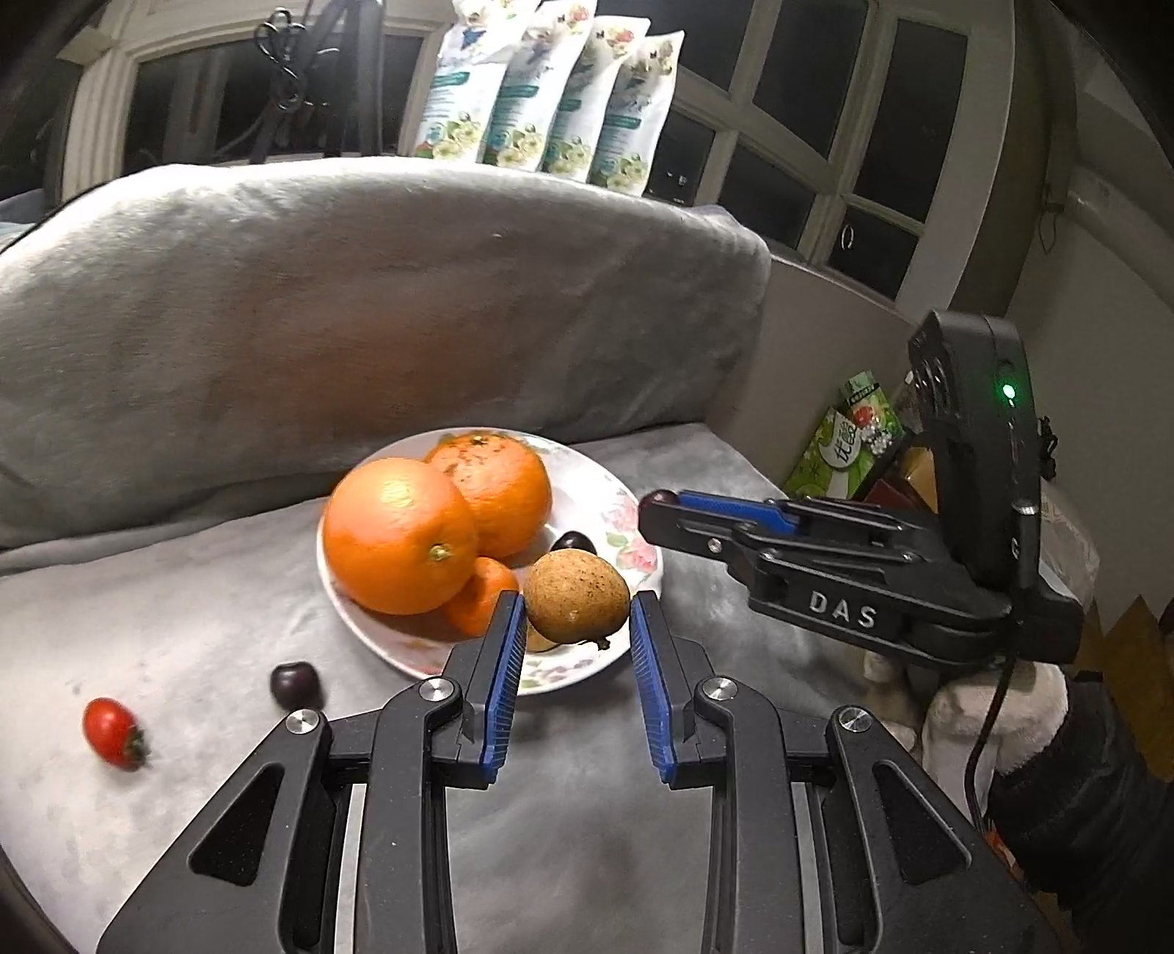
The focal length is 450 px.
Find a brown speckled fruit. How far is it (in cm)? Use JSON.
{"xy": [577, 597], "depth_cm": 11.1}
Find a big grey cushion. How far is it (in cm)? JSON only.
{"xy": [213, 339], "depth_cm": 15.0}
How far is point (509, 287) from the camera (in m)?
0.242
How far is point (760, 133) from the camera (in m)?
1.033
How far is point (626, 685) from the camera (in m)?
0.206
